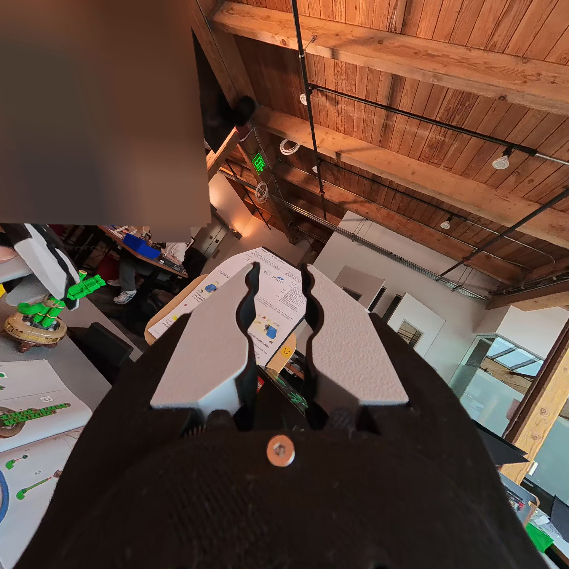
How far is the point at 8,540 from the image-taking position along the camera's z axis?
262 millimetres

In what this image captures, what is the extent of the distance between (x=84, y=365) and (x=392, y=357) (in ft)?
2.366

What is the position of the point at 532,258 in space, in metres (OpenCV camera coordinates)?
(3.380, -0.358, 3.255)

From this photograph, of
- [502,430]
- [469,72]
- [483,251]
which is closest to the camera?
[469,72]

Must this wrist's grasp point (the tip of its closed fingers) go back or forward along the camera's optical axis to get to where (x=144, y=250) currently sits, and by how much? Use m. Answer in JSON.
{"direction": "forward", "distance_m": 2.141}

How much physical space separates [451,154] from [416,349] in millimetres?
3004

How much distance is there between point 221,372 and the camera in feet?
0.233

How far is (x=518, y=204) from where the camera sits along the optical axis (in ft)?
8.453

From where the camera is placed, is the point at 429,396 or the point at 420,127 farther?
the point at 420,127

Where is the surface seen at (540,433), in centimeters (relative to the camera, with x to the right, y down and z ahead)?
(227.9, 132.4, 212.6)

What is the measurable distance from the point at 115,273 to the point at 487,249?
17.474 ft

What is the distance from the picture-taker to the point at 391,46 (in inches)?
77.12

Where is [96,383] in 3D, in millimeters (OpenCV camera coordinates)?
(-422, 223, 534)

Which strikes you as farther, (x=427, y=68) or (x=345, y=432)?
(x=427, y=68)

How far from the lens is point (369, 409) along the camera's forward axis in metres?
0.062

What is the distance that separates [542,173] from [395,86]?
162.0 centimetres

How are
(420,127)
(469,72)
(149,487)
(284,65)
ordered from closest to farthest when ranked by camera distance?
(149,487) → (469,72) → (420,127) → (284,65)

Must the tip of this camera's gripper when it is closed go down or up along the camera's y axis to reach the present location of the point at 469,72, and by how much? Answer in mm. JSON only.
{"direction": "up", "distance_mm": 1541}

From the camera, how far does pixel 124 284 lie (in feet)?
8.640

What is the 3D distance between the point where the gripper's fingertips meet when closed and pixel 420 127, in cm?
328.4

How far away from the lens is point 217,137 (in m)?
3.433

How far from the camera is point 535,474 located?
3.122 m

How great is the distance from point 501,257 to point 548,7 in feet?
9.859

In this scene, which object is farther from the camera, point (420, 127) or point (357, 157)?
point (357, 157)

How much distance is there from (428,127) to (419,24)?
895 millimetres

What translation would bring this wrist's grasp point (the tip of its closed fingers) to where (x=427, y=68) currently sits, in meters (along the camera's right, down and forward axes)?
(1.102, -1.647, 1.680)

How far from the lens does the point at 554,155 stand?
2.082 meters
